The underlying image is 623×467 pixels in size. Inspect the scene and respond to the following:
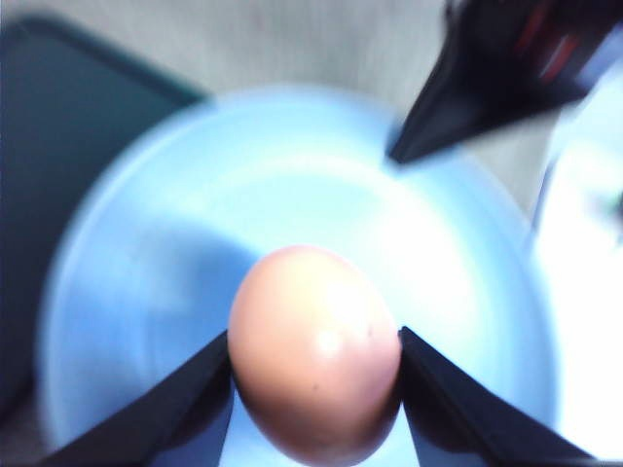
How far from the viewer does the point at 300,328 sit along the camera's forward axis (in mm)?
102

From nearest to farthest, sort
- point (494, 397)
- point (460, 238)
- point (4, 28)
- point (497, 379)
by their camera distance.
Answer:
point (494, 397) < point (497, 379) < point (460, 238) < point (4, 28)

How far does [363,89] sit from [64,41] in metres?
0.20

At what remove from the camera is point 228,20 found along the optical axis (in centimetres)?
33.2

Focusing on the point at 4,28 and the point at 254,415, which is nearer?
the point at 254,415

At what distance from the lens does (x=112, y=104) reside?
27.9 cm

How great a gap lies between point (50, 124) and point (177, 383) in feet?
0.78

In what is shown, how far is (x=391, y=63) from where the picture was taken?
350 mm

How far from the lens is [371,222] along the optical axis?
244mm

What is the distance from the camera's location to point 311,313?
0.10 metres

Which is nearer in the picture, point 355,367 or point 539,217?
point 355,367

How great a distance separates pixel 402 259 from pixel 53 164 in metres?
0.21

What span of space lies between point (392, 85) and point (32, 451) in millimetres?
314

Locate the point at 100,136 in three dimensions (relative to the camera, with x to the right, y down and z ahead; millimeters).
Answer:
(-135, -58, 268)

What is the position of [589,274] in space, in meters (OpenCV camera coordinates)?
(0.178, 0.028, 0.299)

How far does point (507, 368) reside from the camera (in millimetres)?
234

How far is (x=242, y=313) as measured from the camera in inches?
4.36

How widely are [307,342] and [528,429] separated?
4.7 centimetres

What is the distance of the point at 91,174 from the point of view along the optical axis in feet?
0.84

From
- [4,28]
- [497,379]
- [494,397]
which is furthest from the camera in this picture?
[4,28]

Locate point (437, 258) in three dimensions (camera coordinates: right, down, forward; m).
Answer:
(0.063, 0.014, 0.246)

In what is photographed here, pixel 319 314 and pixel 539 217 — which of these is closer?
pixel 319 314

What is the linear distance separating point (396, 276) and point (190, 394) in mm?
161
